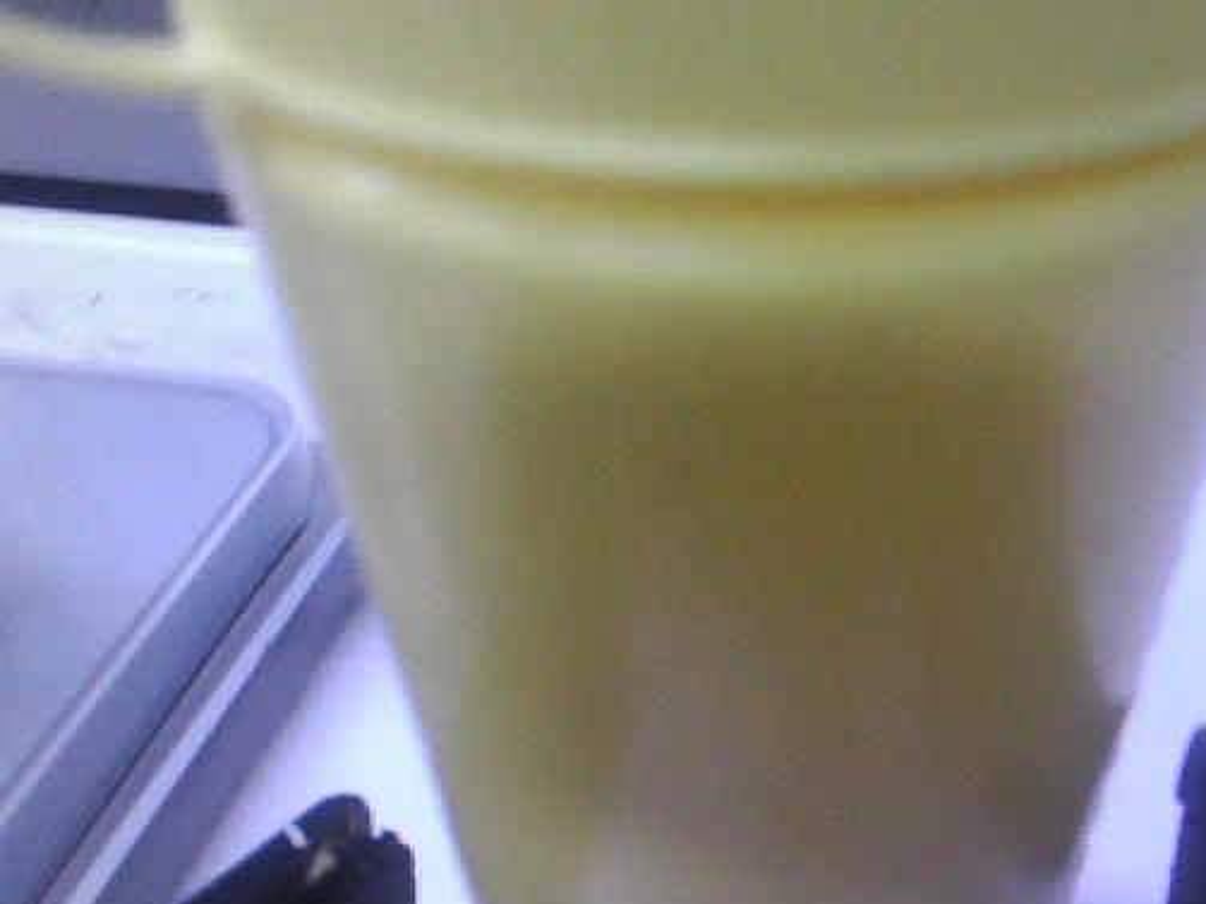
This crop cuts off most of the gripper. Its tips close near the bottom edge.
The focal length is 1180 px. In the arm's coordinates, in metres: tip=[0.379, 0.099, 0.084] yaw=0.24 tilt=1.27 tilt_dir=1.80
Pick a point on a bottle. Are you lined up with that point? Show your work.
Bottle: pixel (768, 478)
Where the gripper would land if it went straight down: (790, 872)
Gap right in the image ≈ -0.003 m
Gap up in the image ≈ 0.010 m
Image right, in the arm's axes = (cos(yaw), sin(yaw)) = (cos(0.24), sin(0.24)) = (0.971, 0.238)
Image up, in the arm's axes = (-sin(yaw), cos(yaw)) = (-0.238, 0.971)
Move = gap right × image right + gap up × image up = -0.003 × (0.971, 0.238) + 0.010 × (-0.238, 0.971) = (-0.005, 0.009) m
Target = tip + move = (0.379, 0.099) + (-0.005, 0.009) = (0.374, 0.108) m
Distance to move = √((-0.005)² + 0.009²) = 0.010 m
Lined up (within 0.02 m)? 0.010 < 0.02, so yes
